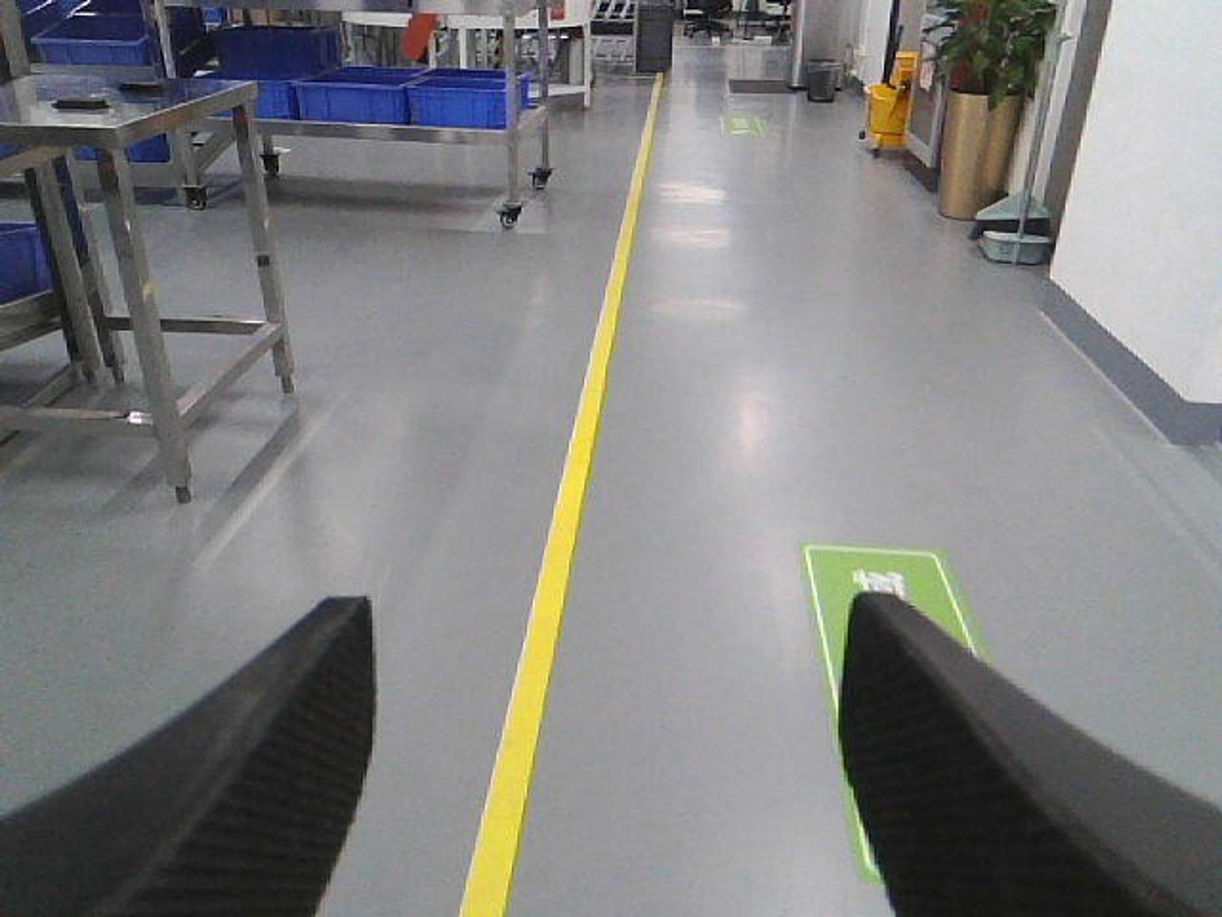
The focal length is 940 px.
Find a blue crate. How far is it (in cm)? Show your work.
Pixel: (23, 258)
Opposite edges: (25, 224), (25, 295)
Apparent span = 295 - 224 = 71 px
Actual span ≈ 17.7 cm
Distance from the camera = focal length × actual span / apparent span = 940 × 17.7 / 71 = 234.3 cm
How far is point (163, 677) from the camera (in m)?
1.58
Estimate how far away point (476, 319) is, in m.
3.09
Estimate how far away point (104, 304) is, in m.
2.53
